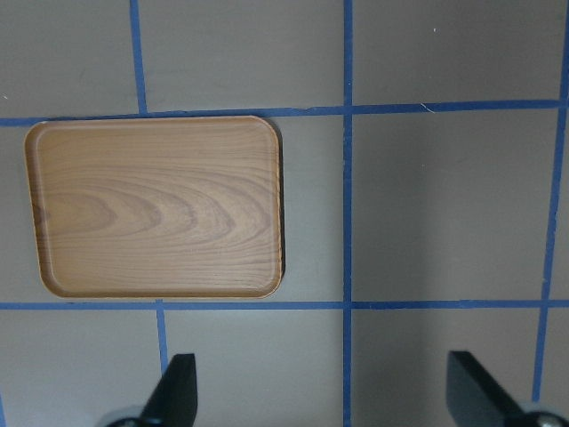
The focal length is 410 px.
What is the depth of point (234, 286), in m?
0.53
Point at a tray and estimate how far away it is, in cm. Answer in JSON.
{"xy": [151, 206], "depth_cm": 51.2}
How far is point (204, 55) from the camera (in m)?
0.48
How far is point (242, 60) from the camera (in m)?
0.48
